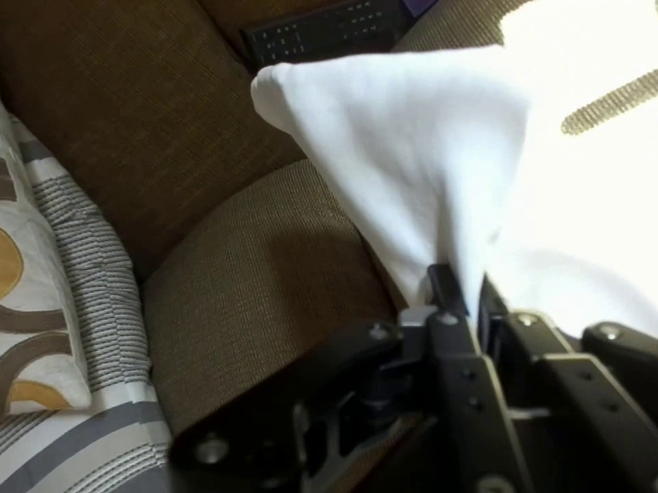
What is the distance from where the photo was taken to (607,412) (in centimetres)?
8.4

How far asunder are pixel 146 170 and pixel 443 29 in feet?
1.33

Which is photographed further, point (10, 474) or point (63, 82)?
point (63, 82)

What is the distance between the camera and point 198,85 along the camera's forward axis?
0.60m

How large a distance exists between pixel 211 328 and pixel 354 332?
468 millimetres

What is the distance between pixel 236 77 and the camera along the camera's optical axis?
24.15 inches

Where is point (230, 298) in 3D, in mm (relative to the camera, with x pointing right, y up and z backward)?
(-108, -58, -568)

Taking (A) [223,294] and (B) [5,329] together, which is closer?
(B) [5,329]

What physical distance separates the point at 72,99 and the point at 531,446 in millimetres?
646

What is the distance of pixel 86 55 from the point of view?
0.57 m

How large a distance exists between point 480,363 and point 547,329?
1.25 inches

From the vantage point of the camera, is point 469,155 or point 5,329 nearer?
point 469,155

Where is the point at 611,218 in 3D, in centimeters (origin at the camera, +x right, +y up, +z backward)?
(21.3, 2.1, -36.5)

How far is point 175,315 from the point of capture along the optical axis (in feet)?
2.01

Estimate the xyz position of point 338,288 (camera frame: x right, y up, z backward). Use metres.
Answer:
(0.011, -0.044, -0.526)

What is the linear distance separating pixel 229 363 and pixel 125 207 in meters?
0.29

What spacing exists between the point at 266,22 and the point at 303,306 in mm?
317

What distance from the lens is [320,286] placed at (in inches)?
20.92

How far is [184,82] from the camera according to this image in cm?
59.9

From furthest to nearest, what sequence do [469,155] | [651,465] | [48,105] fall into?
[48,105] → [469,155] → [651,465]

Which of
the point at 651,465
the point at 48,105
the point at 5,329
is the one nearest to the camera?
the point at 651,465

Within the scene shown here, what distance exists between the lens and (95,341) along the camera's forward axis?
563 millimetres

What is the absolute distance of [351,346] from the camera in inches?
4.50
